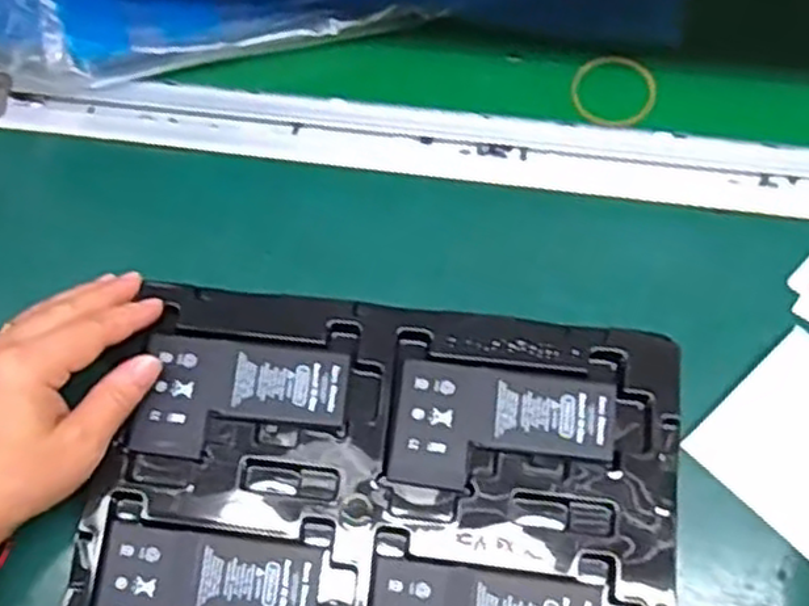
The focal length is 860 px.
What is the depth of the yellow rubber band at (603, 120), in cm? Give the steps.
Opposite edges: (569, 91), (657, 91)
Physical span ≈ 4.9 cm
Span in pixels = 657 - 569 = 88 px
Depth = focal length · physical span / span in pixels = 860 · 4.9 / 88 = 47.9 cm
